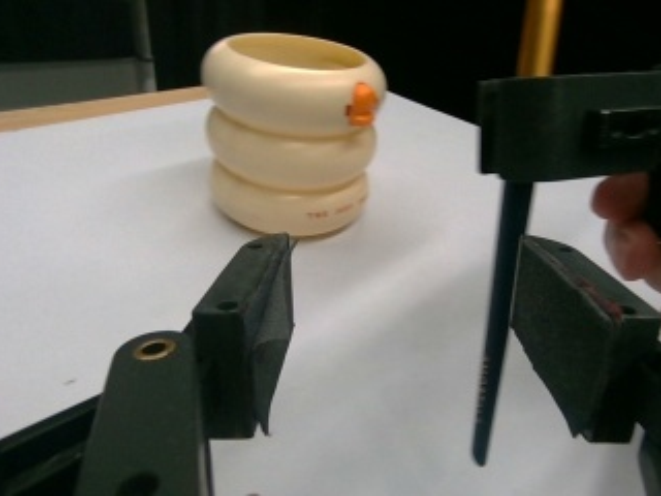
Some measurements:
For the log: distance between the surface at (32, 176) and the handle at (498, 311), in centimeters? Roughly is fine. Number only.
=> 31
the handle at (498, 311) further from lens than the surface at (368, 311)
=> Nope
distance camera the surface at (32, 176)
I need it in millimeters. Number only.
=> 308
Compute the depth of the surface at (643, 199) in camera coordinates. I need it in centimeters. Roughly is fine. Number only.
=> 15
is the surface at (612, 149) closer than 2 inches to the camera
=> Nope
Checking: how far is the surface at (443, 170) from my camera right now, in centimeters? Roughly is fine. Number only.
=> 39
